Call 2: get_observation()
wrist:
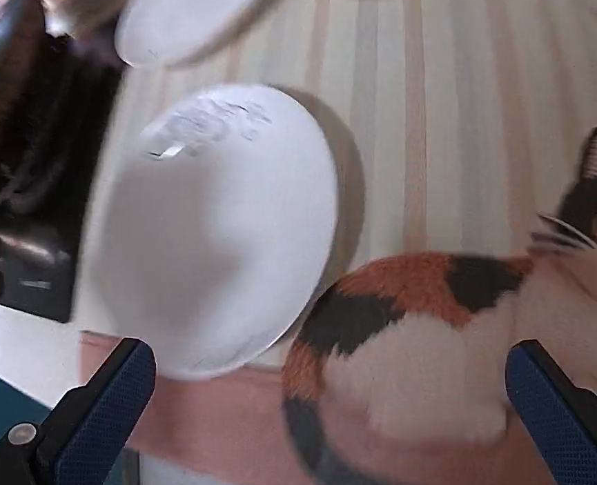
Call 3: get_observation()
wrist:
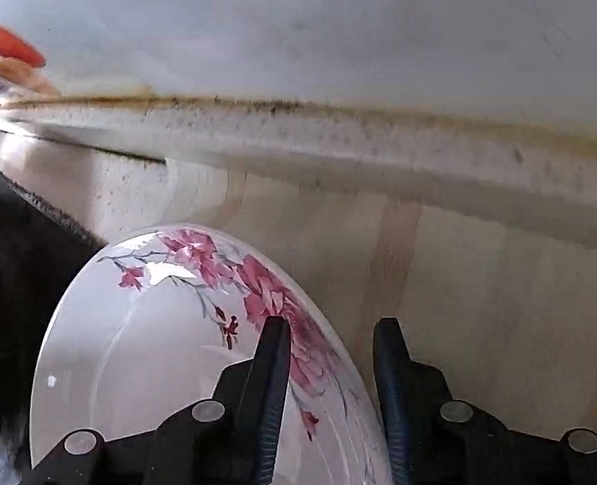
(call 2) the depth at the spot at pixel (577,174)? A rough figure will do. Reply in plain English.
Seen from the camera, the spot at pixel (577,174) lies at a depth of 8 inches.
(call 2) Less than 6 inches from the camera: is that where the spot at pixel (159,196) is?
No.
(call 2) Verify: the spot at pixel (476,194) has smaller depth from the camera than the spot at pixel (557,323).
No.
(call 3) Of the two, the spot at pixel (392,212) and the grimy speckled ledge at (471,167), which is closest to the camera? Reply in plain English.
When the spot at pixel (392,212) and the grimy speckled ledge at (471,167) are compared by distance to the camera, the closer is the grimy speckled ledge at (471,167).
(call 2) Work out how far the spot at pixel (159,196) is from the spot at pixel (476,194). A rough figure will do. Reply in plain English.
The direct distance between the spot at pixel (159,196) and the spot at pixel (476,194) works out to 9 inches.
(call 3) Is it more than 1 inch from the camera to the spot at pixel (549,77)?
Yes.
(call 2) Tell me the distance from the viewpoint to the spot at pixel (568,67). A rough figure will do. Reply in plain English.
The spot at pixel (568,67) appears at a camera distance of 8 inches.
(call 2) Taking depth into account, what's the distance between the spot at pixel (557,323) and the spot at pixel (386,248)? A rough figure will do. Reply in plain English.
The distance of the spot at pixel (557,323) from the spot at pixel (386,248) is about 4 inches.
